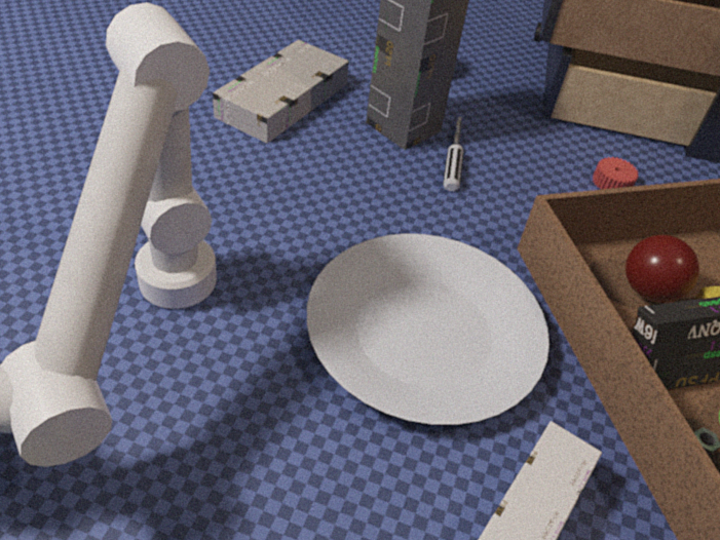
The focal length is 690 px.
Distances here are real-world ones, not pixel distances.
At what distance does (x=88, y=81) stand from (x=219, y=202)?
0.29 metres

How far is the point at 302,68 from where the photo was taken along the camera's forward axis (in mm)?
885

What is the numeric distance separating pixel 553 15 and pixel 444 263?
0.35m

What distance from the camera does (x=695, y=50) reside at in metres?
0.81

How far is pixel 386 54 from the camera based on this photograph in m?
0.79

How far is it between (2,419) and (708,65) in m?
0.81

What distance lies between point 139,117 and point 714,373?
1.735 feet

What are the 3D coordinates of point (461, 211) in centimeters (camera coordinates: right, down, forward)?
(11.3, -6.5, 77.6)

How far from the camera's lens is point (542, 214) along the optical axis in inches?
26.78

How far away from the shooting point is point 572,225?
725 mm

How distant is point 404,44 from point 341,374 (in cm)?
38.6

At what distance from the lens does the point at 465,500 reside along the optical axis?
54.1 centimetres

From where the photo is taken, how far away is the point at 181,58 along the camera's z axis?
0.47 metres

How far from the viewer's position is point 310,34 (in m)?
1.02

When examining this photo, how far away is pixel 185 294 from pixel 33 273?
15.6cm

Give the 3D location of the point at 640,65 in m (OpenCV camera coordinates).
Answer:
(0.413, -0.302, 1.025)

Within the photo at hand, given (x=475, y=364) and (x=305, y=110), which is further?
(x=305, y=110)

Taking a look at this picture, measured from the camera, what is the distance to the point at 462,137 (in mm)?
876

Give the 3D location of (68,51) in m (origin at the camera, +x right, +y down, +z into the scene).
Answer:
(-0.395, -0.296, 0.927)
